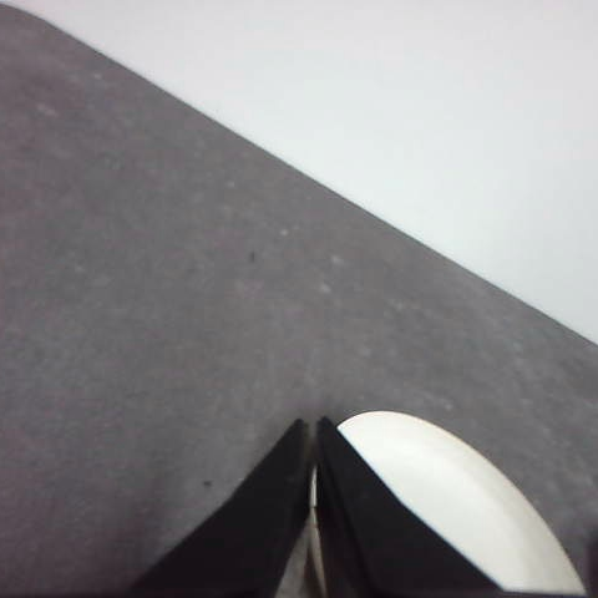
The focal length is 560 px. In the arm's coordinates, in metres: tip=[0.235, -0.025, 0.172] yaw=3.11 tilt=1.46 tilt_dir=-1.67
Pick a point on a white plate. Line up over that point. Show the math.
White plate: at (441, 500)
Where the gripper would land: below the picture
Offset right in the picture ≈ 0.182 m
Offset up in the picture ≈ 0.180 m
Picture right, in the arm's axes = (cos(yaw), sin(yaw)) = (cos(3.11), sin(3.11)) = (-1.000, 0.032)
Picture up, in the arm's axes = (-sin(yaw), cos(yaw)) = (-0.032, -1.000)
Move = offset right × picture right + offset up × picture up = 0.182 × (-1.000, 0.032) + 0.180 × (-0.032, -1.000) = (-0.188, -0.174) m
Goal = tip + move = (0.235, -0.025) + (-0.188, -0.174) = (0.047, -0.199) m
Length of the move = √((-0.188)² + (-0.174)²) = 0.256 m
Already lined up (within 0.02 m)? 0.256 ≥ 0.02, so no
